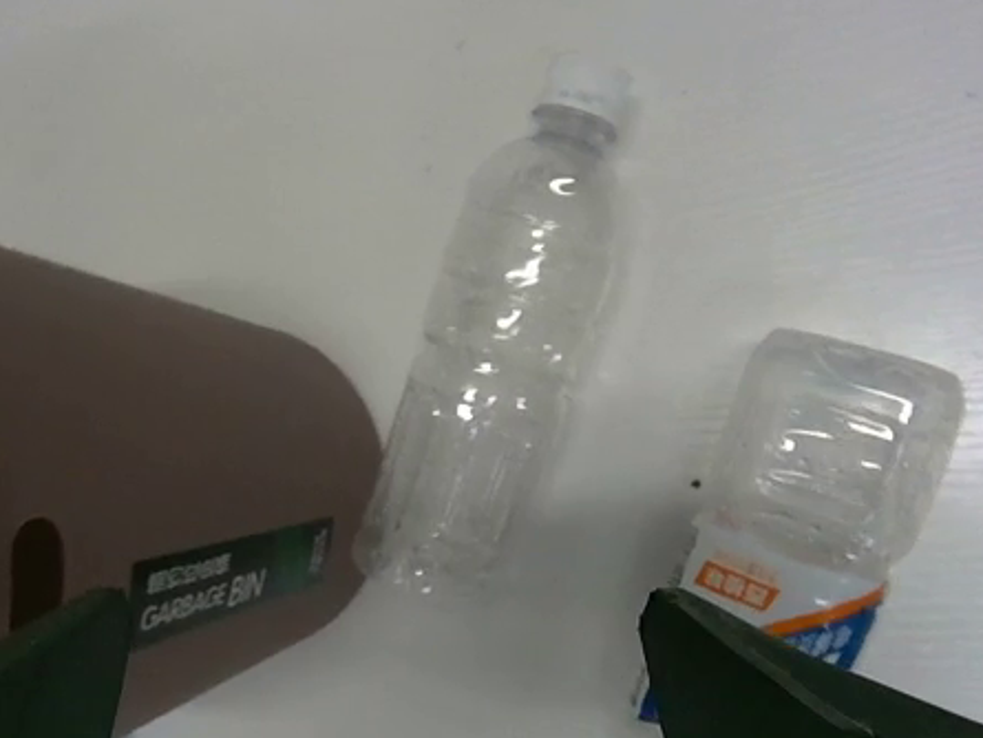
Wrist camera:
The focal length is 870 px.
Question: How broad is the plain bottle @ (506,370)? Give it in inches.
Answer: 2.7 in.

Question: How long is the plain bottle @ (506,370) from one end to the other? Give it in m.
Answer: 0.203 m.

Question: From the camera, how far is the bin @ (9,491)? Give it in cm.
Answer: 19.1 cm.

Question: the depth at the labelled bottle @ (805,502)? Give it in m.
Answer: 0.281 m.

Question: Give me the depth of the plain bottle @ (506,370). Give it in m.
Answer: 0.334 m.

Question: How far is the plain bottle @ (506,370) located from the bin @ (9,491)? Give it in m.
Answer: 0.197 m.

